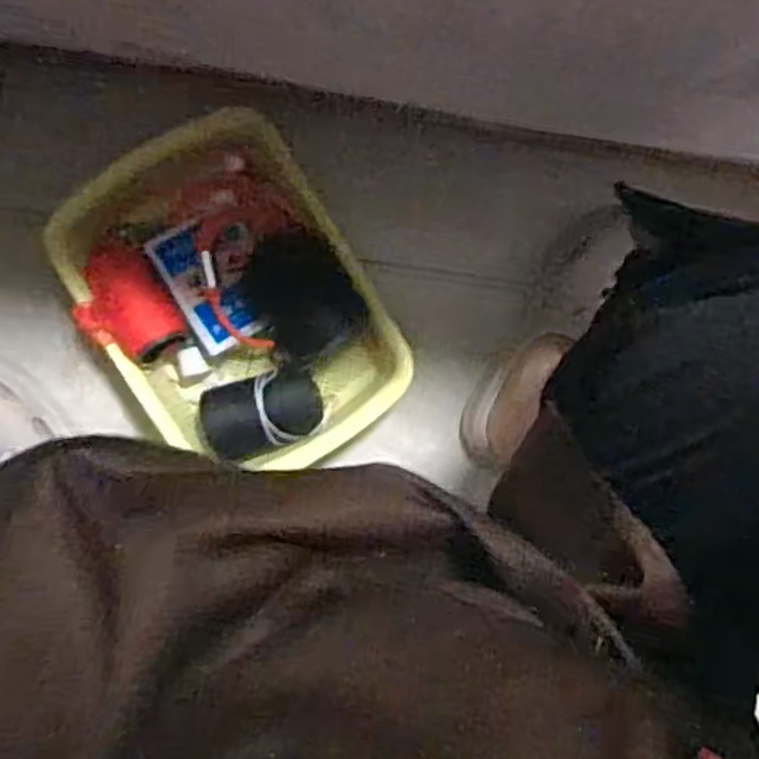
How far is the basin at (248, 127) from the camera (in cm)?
74.6
